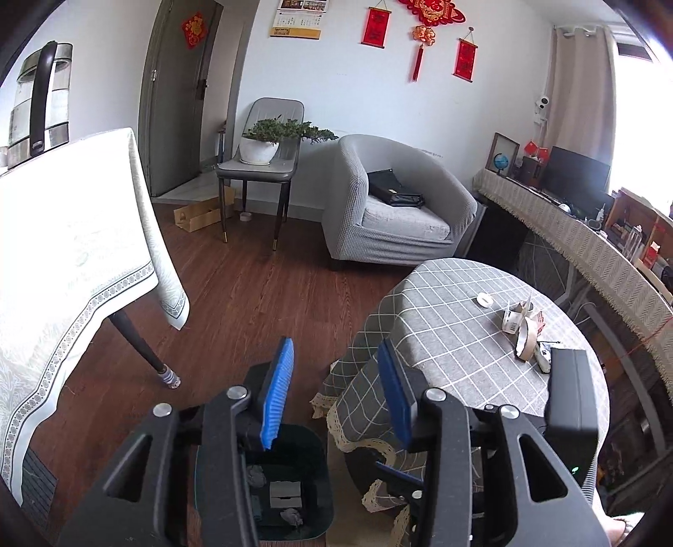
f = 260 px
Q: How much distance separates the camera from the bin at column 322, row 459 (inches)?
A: 14.6 inches
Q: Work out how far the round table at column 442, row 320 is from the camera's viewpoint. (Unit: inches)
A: 13.5 inches
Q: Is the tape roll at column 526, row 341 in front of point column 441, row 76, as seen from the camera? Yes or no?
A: yes
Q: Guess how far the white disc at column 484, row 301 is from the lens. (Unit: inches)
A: 15.9 inches
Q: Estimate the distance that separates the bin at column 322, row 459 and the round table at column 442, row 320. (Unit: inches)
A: 12.2 inches
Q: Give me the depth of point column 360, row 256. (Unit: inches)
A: 48.5 inches
